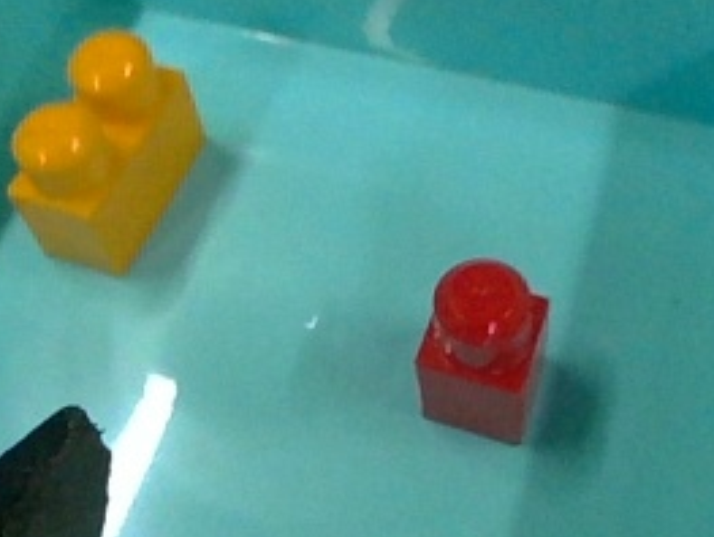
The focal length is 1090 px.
> What's the range from the camera to the yellow brick near (104, 155)?
around 33.7 centimeters
> What's the range from the camera to the point at (354, 131)?
around 39.1 centimeters
> What's the range from the camera to the point at (647, 408)?
around 32.5 centimeters
> What's the range from the camera to the red block near (481, 351)?
around 28.8 centimeters
> What's the range from the camera to the point at (373, 123)?
around 39.1 centimeters
